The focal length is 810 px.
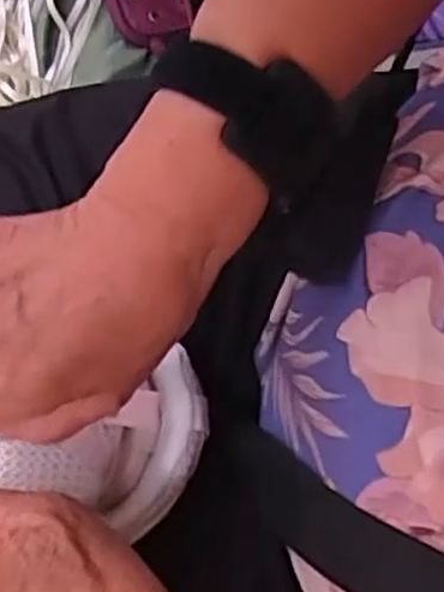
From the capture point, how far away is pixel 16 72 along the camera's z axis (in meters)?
0.777

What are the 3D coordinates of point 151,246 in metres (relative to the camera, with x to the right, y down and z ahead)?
(-0.024, -0.017, 0.267)

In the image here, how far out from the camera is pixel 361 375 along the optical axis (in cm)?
30.9

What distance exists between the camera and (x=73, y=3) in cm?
81.0

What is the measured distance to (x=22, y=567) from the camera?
10.61 inches

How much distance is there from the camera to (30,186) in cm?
37.8

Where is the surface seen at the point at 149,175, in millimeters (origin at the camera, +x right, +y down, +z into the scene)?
(-25, -41, 269)

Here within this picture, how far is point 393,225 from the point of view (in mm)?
315

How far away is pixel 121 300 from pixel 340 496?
4.51 inches

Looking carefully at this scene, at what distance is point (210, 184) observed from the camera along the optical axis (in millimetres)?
266

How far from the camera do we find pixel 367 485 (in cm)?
30.2

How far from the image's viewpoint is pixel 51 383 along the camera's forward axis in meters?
0.263

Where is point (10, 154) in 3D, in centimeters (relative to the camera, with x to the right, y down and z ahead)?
(-10.2, -6.8, 38.0)

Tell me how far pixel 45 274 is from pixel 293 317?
0.133 m
